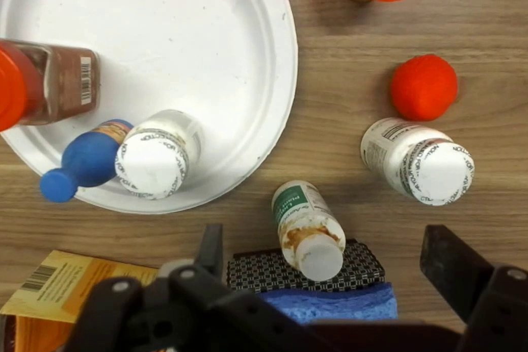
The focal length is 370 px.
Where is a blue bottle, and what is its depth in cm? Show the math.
Position in the image: (87, 170)
Opposite edges: (76, 138), (100, 185)
Span in the image = sqrt((100 - 76)^2 + (185 - 138)^2) = 53 px
Physical span: about 3.1 cm
Distance from the camera = focal length * physical span / span in the image = 370 * 3.1 / 53 = 21.6 cm
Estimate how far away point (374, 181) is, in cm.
30.8
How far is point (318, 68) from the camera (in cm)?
27.8
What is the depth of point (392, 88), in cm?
27.0
